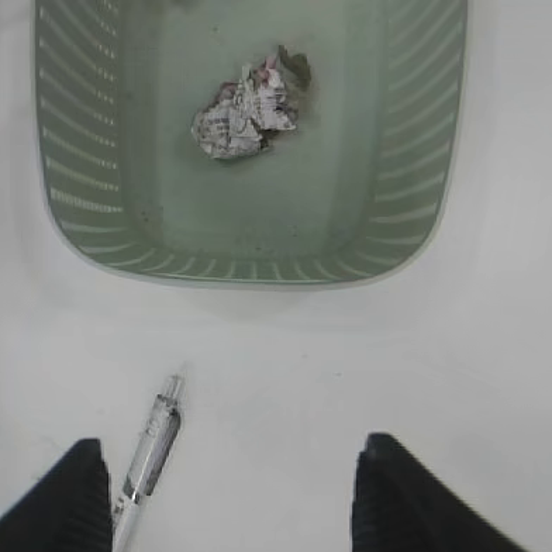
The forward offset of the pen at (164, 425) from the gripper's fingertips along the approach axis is 18.3cm.
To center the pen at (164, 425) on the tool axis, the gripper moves 2.8cm to the left and 11.6cm down.
